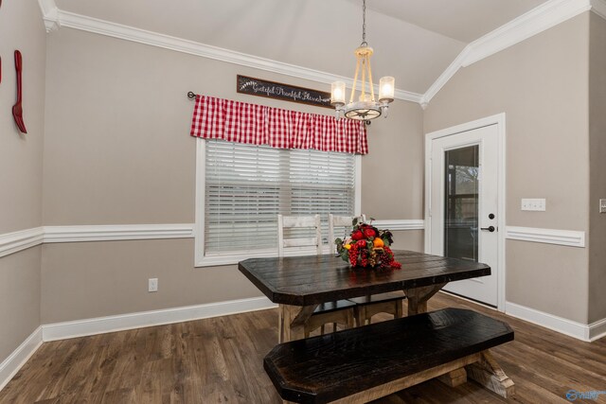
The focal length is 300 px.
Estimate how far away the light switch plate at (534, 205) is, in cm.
295.9
